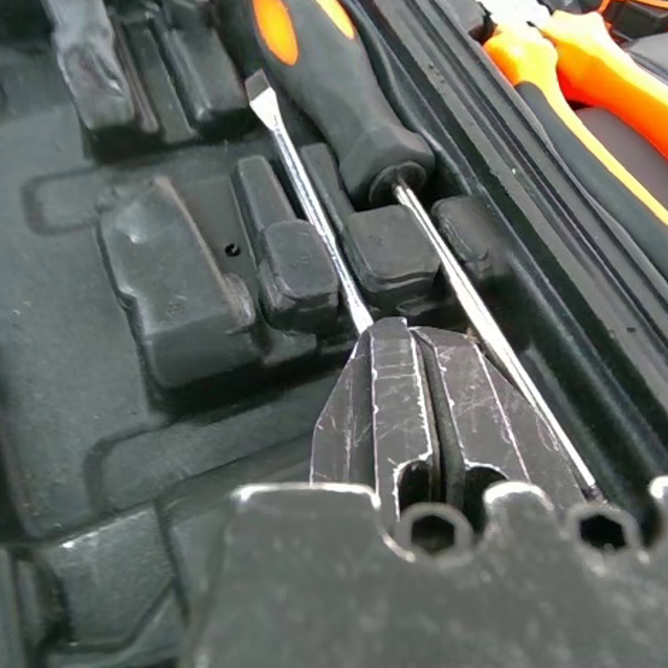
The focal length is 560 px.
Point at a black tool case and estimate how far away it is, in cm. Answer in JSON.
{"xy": [139, 335], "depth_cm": 10.7}
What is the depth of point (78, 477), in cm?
10.5
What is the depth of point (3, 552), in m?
0.09
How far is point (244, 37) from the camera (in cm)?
16.1
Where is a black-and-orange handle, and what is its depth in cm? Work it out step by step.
Location: (312, 47)
Endpoints: (301, 107), (369, 65)
Span in the image = √((369 - 301)² + (107 - 65)²) = 80 px
True span ≈ 2.1 cm
Distance = focal length · true span / span in the image = 560 · 2.1 / 80 = 14.7 cm
